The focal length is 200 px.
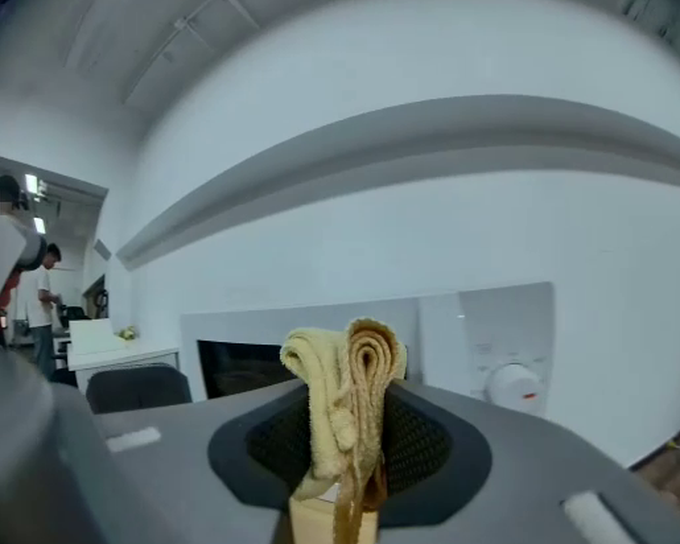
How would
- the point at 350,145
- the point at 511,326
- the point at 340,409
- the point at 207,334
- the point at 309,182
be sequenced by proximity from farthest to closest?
the point at 309,182, the point at 350,145, the point at 207,334, the point at 511,326, the point at 340,409

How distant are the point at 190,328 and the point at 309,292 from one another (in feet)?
1.397

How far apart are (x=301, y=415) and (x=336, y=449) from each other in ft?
0.074

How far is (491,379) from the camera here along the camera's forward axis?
4.38 inches

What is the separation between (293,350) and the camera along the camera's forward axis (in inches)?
3.69

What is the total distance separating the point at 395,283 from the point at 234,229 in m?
0.717

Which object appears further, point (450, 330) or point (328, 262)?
point (328, 262)

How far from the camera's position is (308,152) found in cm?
63.1

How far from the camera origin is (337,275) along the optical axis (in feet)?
2.040

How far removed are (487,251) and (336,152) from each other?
57.6cm

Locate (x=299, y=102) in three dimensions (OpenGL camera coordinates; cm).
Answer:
(-14.5, 57.2, -56.2)

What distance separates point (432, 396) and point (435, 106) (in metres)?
0.658

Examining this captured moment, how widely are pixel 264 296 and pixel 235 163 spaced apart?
499 millimetres

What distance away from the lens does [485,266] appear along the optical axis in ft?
1.526

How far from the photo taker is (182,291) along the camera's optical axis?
3.122 ft

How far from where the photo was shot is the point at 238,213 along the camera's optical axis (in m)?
0.831

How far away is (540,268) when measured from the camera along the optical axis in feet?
1.318

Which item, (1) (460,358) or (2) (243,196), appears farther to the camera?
(2) (243,196)

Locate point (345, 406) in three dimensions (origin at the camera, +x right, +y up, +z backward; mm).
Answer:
(2, -57, -75)

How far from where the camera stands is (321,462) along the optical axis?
0.070 meters

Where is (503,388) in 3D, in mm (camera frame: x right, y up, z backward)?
(114, -82, -101)

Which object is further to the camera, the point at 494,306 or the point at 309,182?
the point at 309,182

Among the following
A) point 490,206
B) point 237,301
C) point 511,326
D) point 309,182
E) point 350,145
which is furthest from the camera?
point 237,301
